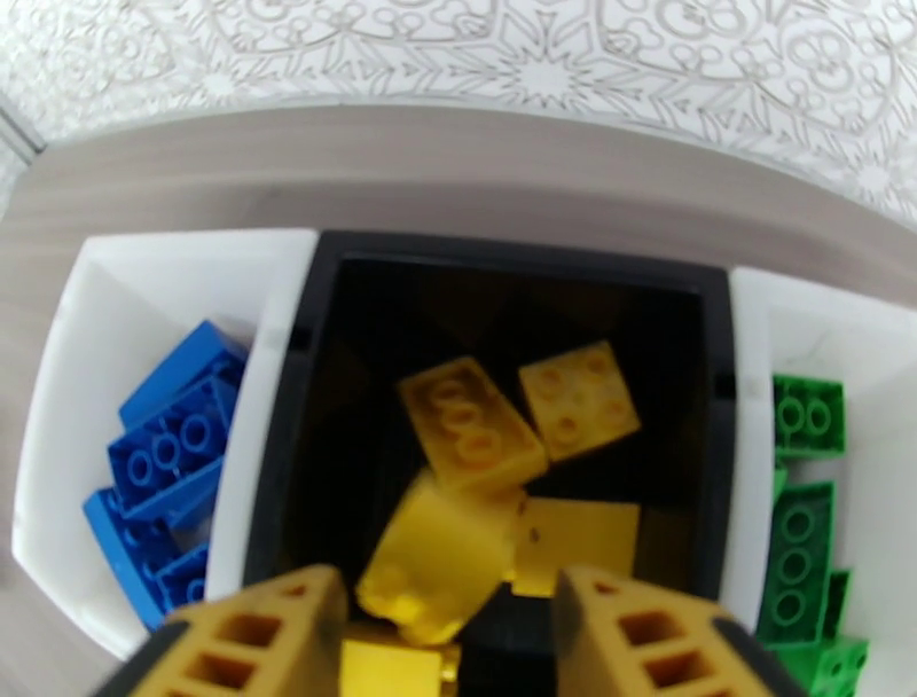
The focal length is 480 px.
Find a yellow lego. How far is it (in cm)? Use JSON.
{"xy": [578, 396], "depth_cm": 14.7}
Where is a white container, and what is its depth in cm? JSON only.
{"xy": [138, 291], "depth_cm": 17.8}
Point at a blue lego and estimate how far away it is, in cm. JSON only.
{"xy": [205, 352], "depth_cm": 17.8}
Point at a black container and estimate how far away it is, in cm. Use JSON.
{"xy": [393, 306], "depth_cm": 15.0}
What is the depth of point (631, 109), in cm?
25.0
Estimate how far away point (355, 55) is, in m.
0.257
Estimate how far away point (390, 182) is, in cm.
23.7
